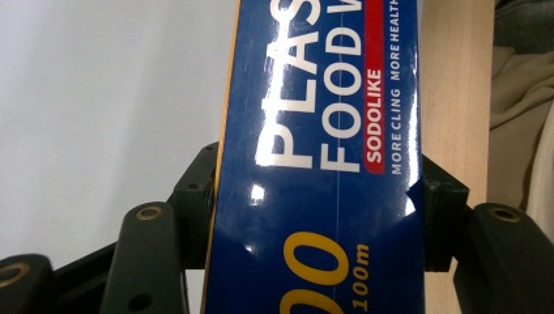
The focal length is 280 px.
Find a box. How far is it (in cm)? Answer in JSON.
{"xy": [316, 249], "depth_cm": 6.9}
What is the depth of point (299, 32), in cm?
8.3
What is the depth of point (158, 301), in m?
0.05
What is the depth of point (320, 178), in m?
0.07
